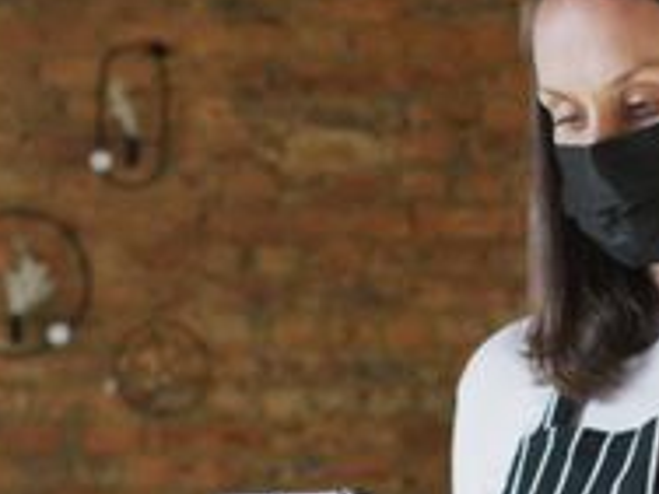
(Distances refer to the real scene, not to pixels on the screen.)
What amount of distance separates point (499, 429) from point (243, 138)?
180 inches

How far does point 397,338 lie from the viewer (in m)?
6.39

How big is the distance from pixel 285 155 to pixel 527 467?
4.64 metres

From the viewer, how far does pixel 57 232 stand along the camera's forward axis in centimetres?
642

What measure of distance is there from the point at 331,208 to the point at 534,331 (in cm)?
456

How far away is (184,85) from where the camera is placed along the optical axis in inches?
254

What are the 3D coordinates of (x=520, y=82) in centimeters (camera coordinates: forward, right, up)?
(649, 48, 41)

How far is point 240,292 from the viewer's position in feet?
21.0

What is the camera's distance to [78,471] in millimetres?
6360

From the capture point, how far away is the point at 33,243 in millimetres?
6411

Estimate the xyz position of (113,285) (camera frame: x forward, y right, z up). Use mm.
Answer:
(6401, -524, -96)

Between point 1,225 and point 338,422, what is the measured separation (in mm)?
948

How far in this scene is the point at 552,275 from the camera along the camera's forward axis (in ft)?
6.29

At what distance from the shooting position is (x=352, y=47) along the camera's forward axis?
21.3ft

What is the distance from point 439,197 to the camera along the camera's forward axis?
254 inches

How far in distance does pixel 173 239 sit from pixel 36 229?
0.33 metres

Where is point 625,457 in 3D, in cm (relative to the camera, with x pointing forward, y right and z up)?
(176, 20, -14)

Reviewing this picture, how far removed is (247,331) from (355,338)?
0.87 ft
